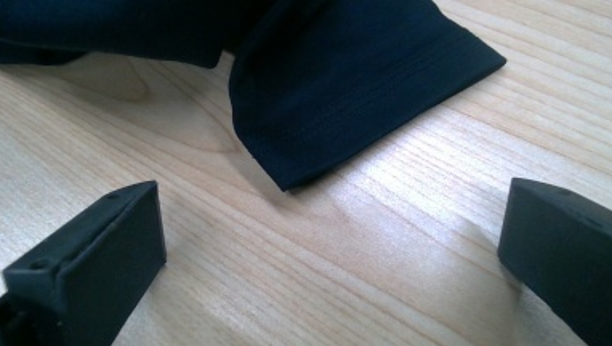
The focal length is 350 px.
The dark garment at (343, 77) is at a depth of 12 cm.
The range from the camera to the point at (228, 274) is 10 cm.
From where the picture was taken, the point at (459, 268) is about 10 cm away.
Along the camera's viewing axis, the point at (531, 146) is 12 cm out.
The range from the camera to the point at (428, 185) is 11 cm.
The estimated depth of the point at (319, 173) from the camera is 10 cm.
